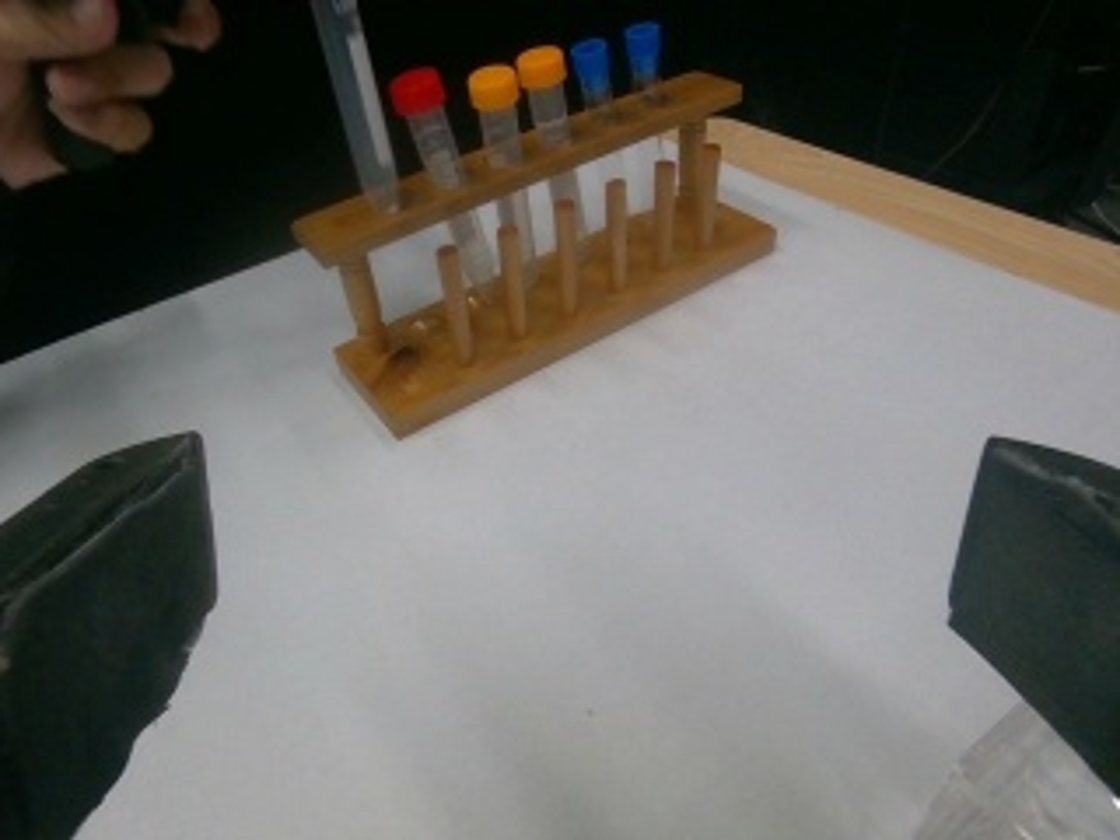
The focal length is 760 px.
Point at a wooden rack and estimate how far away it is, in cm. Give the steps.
Position in the image: (428, 358)
Edge pixels: (358, 324), (714, 188)
Apparent span = sqrt((714 - 358)^2 + (324 - 188)^2) = 381 px
Actual span ≈ 19.5 cm
Distance = focal length * actual span / apparent span = 760 * 19.5 / 381 = 38.9 cm
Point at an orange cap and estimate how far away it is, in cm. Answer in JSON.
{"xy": [491, 78], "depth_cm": 32.3}
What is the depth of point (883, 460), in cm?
30.2
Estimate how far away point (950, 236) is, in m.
0.451
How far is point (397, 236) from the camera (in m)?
0.326
